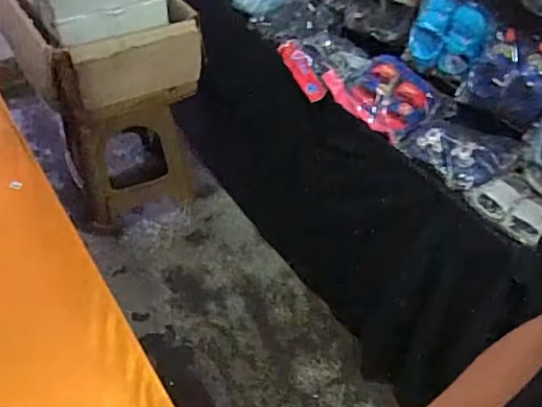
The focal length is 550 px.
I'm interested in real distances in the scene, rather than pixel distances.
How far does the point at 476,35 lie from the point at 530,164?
0.28 meters

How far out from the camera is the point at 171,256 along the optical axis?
5.788 ft

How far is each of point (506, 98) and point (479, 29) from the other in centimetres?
14.5

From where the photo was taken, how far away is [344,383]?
1.49 m

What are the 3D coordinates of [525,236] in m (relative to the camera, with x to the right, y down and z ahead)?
(0.467, 0.061, 0.984)

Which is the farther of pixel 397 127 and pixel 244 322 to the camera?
pixel 244 322

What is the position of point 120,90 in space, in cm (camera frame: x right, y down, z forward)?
(-37.9, -28.5, 141.6)

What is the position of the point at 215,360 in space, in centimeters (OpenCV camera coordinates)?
(-15.0, 42.8, 151.5)

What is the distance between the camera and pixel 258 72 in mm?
1439

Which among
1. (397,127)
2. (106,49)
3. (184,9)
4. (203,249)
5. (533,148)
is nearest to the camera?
(533,148)

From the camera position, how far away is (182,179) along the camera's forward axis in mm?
1964

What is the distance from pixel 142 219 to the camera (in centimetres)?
182.6

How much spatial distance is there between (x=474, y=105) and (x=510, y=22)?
0.596 ft

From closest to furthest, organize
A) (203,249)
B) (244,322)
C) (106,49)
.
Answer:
1. (106,49)
2. (244,322)
3. (203,249)

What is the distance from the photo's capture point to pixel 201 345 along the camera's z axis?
1.55 m

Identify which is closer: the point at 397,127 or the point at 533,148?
the point at 533,148

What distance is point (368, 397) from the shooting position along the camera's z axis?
146.1 centimetres

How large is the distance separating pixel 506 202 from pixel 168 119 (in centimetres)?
106.8

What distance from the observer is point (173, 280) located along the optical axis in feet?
5.62

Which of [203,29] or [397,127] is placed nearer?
[397,127]

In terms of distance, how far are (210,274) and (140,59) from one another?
2.258 feet

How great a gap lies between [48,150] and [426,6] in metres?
1.48

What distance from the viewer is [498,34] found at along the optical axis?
3.364ft
